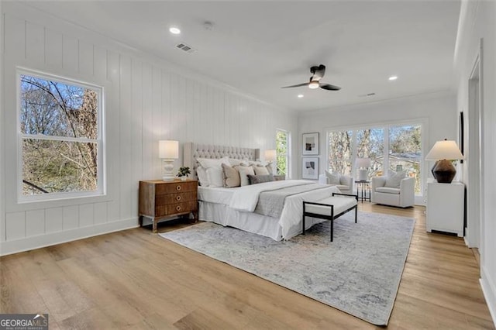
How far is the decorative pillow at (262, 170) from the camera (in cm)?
487.1
